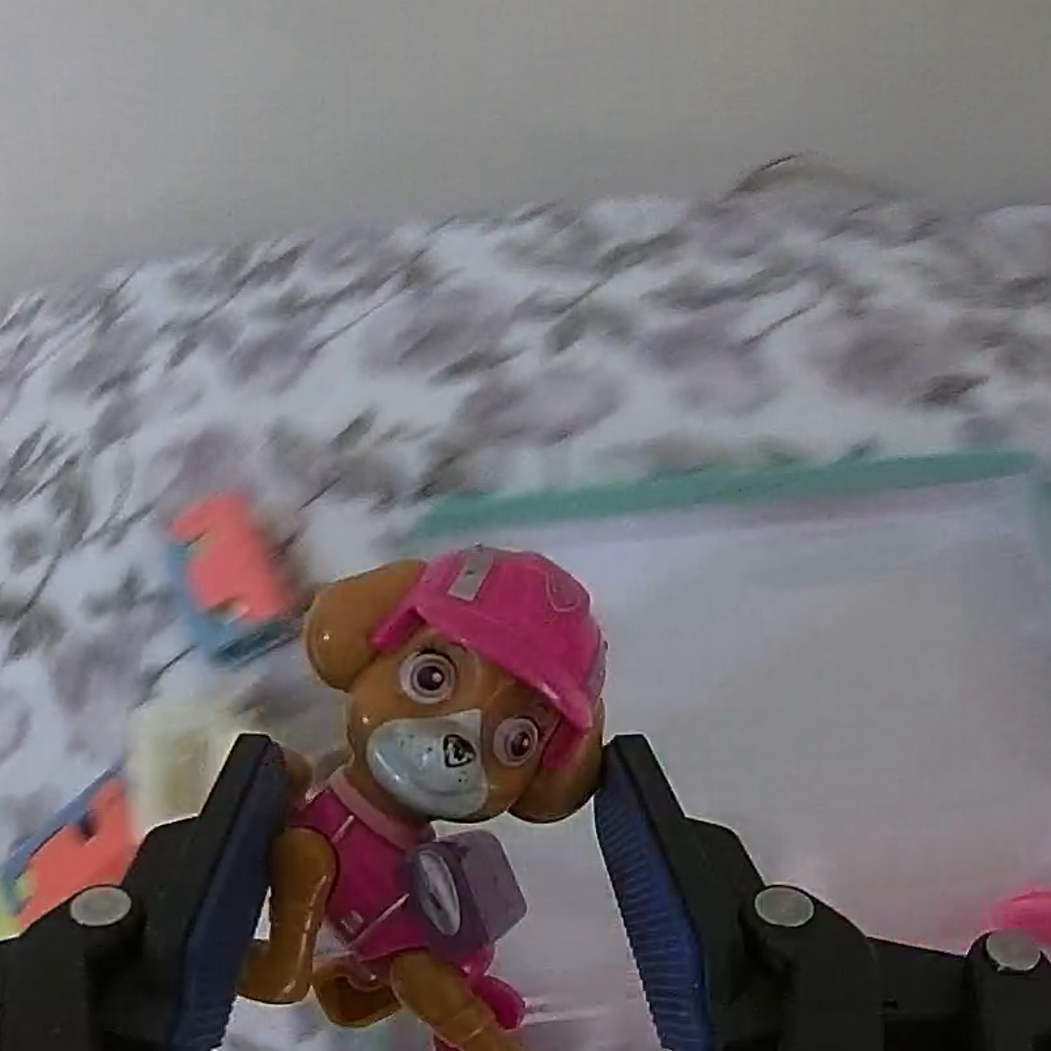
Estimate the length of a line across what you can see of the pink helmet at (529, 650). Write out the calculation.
Physical span ≈ 2.9 cm
Edges: (420, 575), (599, 698)
Apparent span = sqrt((599 - 420)^2 + (698 - 575)^2) = 217 px
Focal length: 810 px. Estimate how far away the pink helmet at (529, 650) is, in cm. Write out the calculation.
Depth = focal length * physical span / apparent span = 810 * 2.9 / 217 = 10.8 cm
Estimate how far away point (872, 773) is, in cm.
21.7
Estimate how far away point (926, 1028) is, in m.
0.059
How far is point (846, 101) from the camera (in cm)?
35.3
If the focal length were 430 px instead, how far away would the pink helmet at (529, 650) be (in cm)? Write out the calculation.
Depth = focal length * physical span / apparent span = 430 * 2.9 / 217 = 5.7 cm
